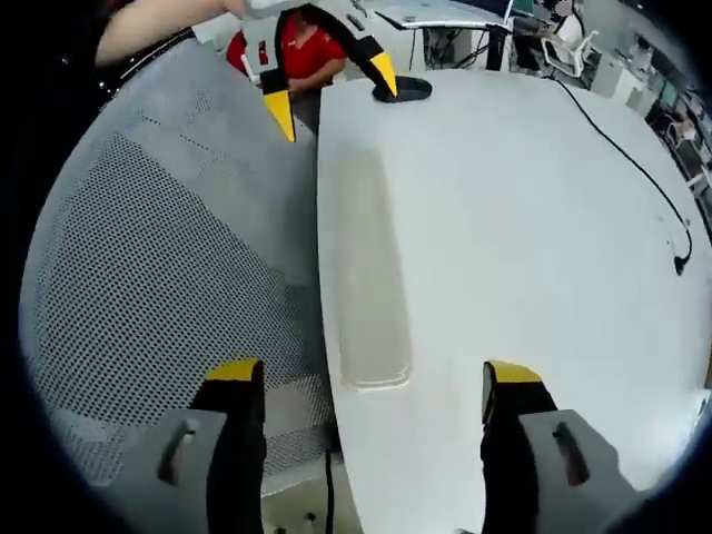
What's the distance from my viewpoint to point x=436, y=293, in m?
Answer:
0.209 meters.
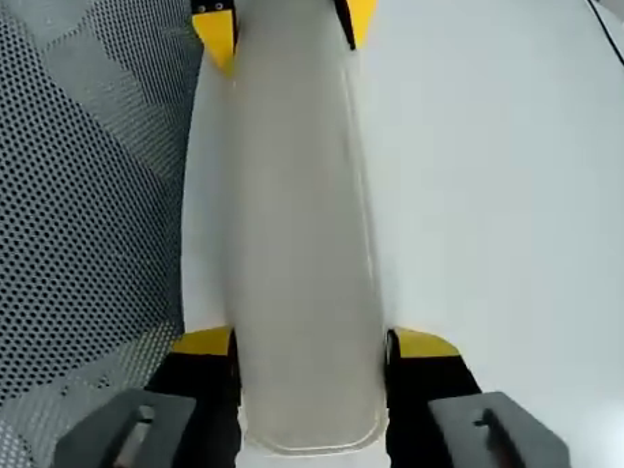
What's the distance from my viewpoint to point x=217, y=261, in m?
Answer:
0.131 meters.
